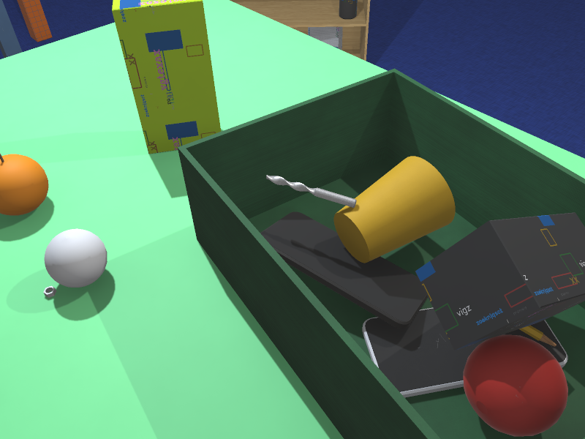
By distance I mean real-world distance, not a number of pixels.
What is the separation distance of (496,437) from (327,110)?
1.122 ft

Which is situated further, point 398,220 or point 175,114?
point 175,114

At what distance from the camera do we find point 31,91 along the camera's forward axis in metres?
0.826

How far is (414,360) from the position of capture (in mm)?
449

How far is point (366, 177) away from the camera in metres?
0.642

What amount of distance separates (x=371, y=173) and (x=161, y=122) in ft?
0.873

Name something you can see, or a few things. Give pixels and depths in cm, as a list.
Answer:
- phone [345, 271]: 49.1 cm
- ball [75, 257]: 49.6 cm

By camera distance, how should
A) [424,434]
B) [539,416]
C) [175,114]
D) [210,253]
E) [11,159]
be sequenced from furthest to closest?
[175,114], [11,159], [210,253], [539,416], [424,434]

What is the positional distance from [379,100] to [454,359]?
0.296 metres

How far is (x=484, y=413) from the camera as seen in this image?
1.269 feet

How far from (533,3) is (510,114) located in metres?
1.280

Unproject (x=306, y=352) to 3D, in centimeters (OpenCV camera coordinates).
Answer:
(1.0, 10.1, 40.9)

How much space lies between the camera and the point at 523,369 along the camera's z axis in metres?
0.370

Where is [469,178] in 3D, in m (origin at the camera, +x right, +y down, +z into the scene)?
(0.182, -0.042, 0.553)

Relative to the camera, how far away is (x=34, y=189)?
587 millimetres

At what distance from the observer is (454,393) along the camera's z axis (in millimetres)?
435

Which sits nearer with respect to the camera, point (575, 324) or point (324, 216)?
point (575, 324)

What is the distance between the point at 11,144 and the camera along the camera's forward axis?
720 mm
